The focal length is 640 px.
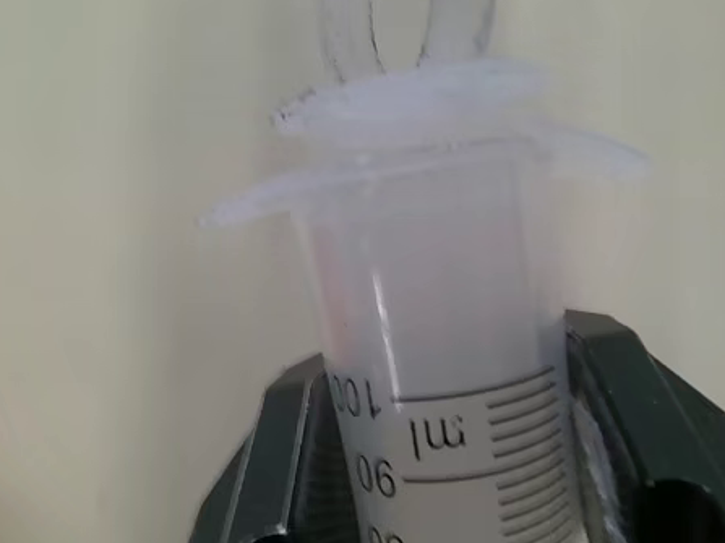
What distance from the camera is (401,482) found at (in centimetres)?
7.4

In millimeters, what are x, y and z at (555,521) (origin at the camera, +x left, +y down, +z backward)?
(-24, 31, -76)

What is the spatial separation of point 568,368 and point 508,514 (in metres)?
0.019

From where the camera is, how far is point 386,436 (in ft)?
0.243

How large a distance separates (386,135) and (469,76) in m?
0.012

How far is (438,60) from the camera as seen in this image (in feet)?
0.254

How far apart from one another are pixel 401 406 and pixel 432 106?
0.034m

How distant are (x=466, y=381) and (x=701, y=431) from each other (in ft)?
0.080

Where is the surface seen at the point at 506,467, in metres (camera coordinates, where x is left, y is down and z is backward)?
(-0.017, 0.023, -0.073)

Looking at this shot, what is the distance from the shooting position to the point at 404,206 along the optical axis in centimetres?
7.2

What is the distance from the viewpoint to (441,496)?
73 millimetres

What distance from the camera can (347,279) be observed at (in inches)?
2.97

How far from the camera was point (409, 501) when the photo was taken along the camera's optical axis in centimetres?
7.4

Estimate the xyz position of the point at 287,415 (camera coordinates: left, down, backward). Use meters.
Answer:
(0.009, 0.017, -0.075)

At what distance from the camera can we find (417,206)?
72mm

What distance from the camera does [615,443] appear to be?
63mm
